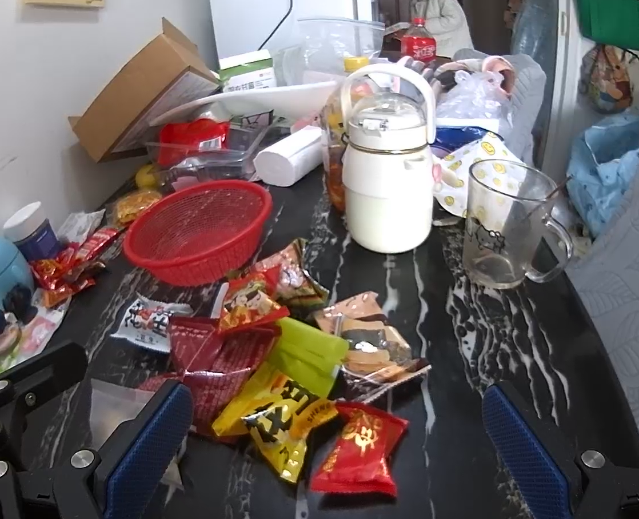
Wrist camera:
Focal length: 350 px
Point to a small red packet, then give the depth in inches. It may not be in the frame, in which case answer "not visible". -> [359, 450], 7.2 inches
If I'm looking through this camera, how far away is the yellow packet at [276, 418]? Use inches. Number only. It may not be in the frame, in which case answer "not visible". -> 8.0
Can you see the lime-green packet? Reply YES or NO. -> YES
How far away does the person sit from the point where this was shot? Use inches. Number only. It may not be in the frame, in which case answer "not visible". -> 67.2
